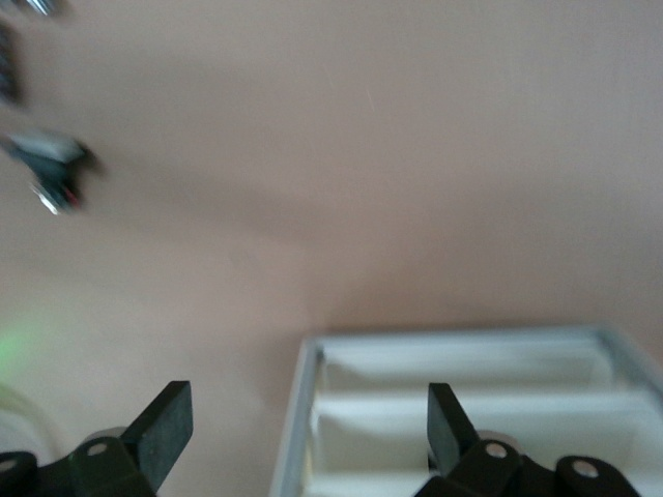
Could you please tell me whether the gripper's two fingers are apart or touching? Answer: Apart
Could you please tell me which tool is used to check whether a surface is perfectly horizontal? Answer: A spirit level
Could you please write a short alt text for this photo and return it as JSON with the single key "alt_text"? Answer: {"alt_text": "Blurry view past two black gripper fingers of a beige surface, with a pale, grey-rimmed compartmented object at the lower right and small dark and shiny objects at the upper left."}
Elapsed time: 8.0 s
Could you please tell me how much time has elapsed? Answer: The elapsed time is 8.0 s.
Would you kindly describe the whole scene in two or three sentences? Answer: Two black gripper fingers with round metal fasteners reach in from the bottom edge, in front of a plain beige-pink surface. A pale object with a grey rim and inner dividers sits at the lower right, and a few small dark and shiny objects are at the upper left. There is also a faint green glow near the left edge, and much of the picture is out of focus.
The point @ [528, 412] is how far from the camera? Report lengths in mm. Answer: 302 mm.
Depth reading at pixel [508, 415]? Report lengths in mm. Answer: 305 mm.
